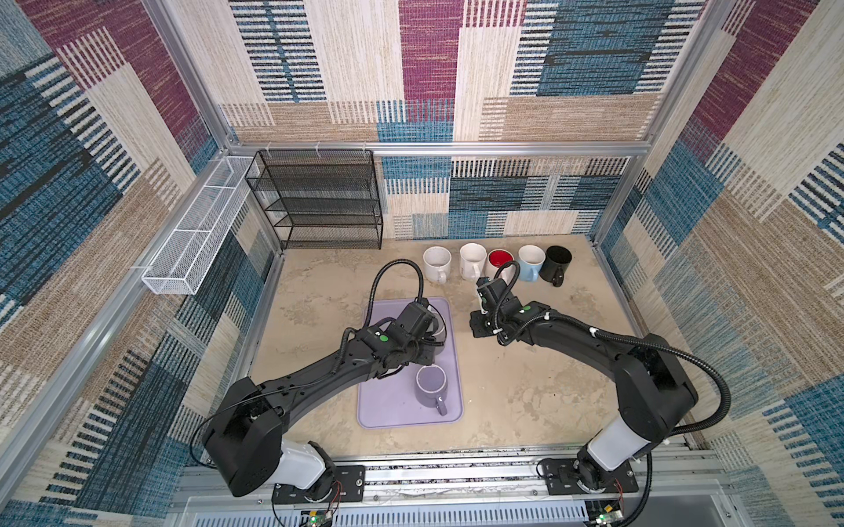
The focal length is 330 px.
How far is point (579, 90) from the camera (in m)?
0.866
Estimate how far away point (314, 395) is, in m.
0.483
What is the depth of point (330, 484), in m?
0.678
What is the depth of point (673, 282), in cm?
90.1
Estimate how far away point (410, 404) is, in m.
0.859
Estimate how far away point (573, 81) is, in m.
0.845
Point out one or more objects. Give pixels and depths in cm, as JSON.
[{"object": "black ceramic mug", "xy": [557, 259], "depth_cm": 104.3}, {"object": "aluminium front rail", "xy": [696, 488], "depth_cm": 74.6}, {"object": "white wire mesh basket", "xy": [183, 264], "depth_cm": 72.0}, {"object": "black wire mesh shelf", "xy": [313, 199], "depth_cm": 112.1}]
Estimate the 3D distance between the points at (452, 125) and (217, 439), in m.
0.875
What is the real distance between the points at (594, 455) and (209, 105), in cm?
118.8
